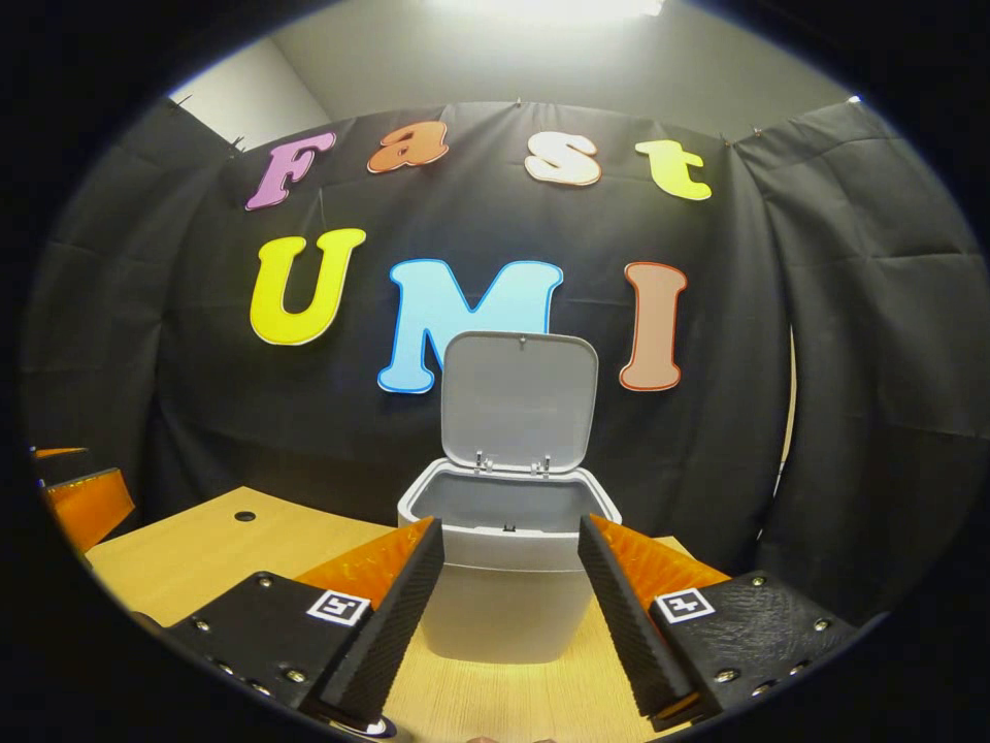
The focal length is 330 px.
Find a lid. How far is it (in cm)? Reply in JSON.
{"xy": [519, 375], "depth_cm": 39.8}
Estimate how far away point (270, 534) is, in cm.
48.3
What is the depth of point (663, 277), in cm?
60.3
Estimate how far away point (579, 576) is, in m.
0.233
